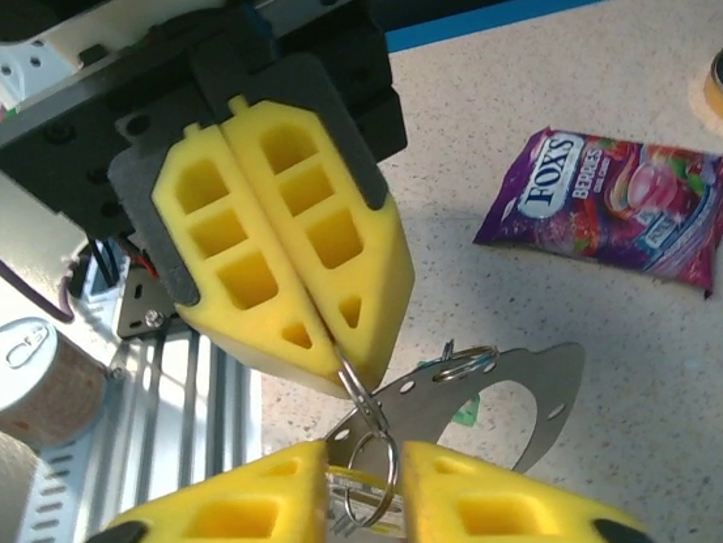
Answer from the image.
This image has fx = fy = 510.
The z-distance from the camera to the surface at column 719, row 310 is 34 centimetres.
The surface at column 620, row 292 lies at roughly 36 centimetres from the camera.
The surface at column 590, row 338 and the surface at column 620, row 292 are 5 centimetres apart.
Looking through the camera, the surface at column 590, row 338 is about 34 centimetres away.
The camera is separated from the surface at column 547, row 132 by 45 centimetres.
The distance from the camera to the surface at column 211, row 230 is 11 centimetres.
The nearer to the camera, of the surface at column 320, row 454 and the surface at column 86, row 377, is the surface at column 320, row 454.
The estimated distance from the surface at column 320, row 454 to the surface at column 547, row 132 is 43 centimetres.
